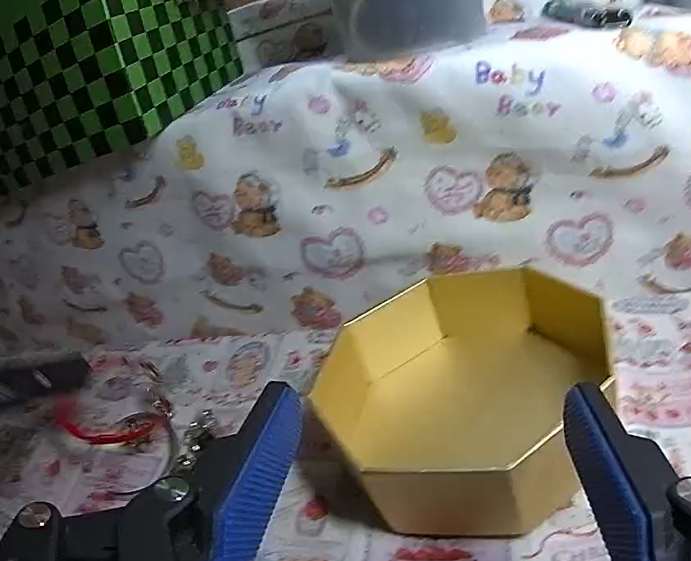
(1) Quick one: depth of the point at [573, 307]? Roughly is fine.
Solution: 20 centimetres
(2) Which is nearer in depth, the point at [30, 472] or the point at [366, 532]?
Solution: the point at [366, 532]
(3) Judging from the image, how far is the point at [30, 472] from the point at [208, 282]? Roughly is fine.
Solution: 17 centimetres
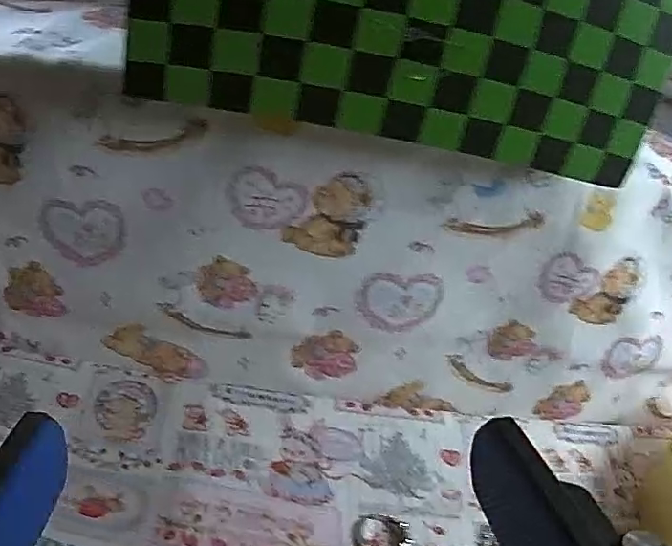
(4) Quick one: depth of the point at [380, 246]? Roughly is fine.
Solution: 23 centimetres
(5) Which is nearer in depth, the point at [353, 42] or the point at [477, 161]?
Solution: the point at [353, 42]
(6) Judging from the image, how far is the point at [568, 74] from the point at [477, 161]? Roughly is fine.
Solution: 5 centimetres
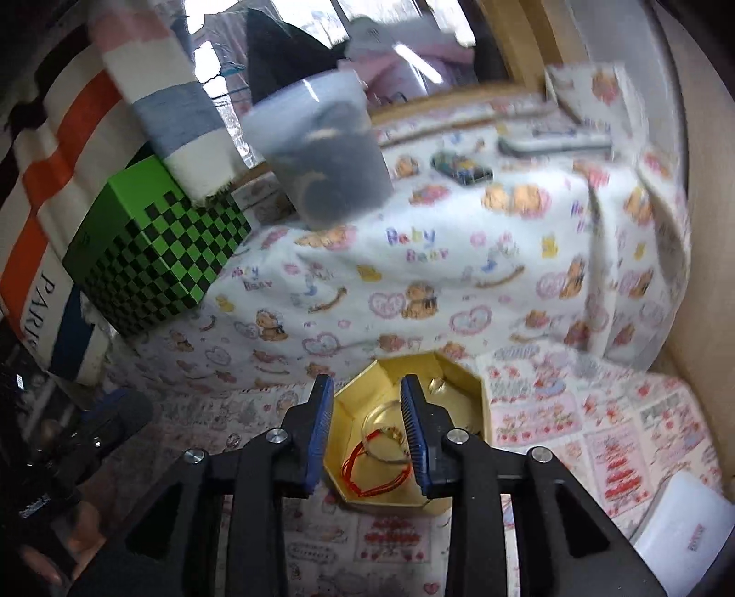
(7) Quick one: depth of the point at [378, 397]? Roughly is fine.
Solution: 24 centimetres
(8) Which is nearer in depth, the point at [313, 83] or the point at [585, 323]?
Solution: the point at [313, 83]
(9) Judging from the image, how far is the point at [585, 323] from the point at [378, 397]? Roughly is fine.
Solution: 21 centimetres
